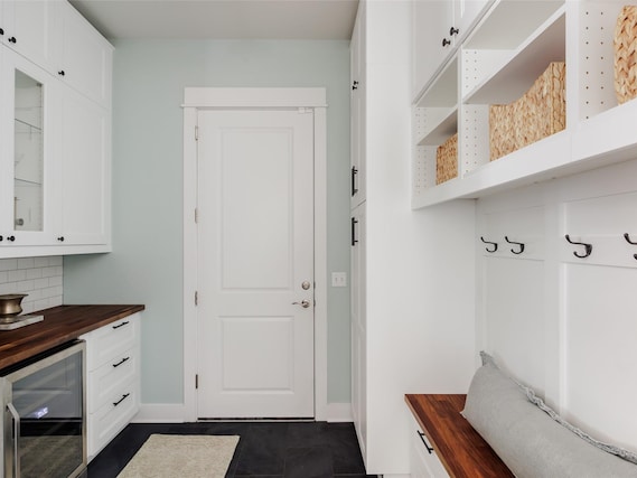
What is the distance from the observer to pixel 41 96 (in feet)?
6.78

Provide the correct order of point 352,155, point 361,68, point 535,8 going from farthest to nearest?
point 352,155 > point 361,68 > point 535,8

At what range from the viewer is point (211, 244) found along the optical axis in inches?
110

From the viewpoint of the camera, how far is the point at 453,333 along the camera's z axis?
79.6 inches

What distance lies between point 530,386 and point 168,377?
7.62 feet

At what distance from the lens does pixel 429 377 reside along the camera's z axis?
6.65 feet

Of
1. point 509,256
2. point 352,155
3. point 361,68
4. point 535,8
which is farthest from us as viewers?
point 352,155

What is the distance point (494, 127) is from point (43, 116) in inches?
87.6

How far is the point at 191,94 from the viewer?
2784 mm

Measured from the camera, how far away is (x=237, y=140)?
9.22ft

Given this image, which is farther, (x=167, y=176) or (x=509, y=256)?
(x=167, y=176)

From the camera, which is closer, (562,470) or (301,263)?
(562,470)

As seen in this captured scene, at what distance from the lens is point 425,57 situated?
1.81m

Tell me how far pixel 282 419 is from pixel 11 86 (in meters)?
2.53

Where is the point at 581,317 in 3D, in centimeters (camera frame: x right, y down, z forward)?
(82, 24, 122)

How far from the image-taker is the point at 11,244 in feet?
6.04

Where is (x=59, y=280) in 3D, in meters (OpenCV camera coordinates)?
(-1.85, 0.30, 2.75)

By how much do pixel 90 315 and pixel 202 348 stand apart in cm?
77

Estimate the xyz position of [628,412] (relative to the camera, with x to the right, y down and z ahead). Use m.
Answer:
(0.82, 0.46, 1.04)

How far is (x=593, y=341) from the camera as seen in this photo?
3.84 feet

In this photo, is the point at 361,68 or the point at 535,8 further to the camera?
the point at 361,68

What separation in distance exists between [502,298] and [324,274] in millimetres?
1301

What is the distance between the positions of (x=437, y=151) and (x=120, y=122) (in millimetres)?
2232
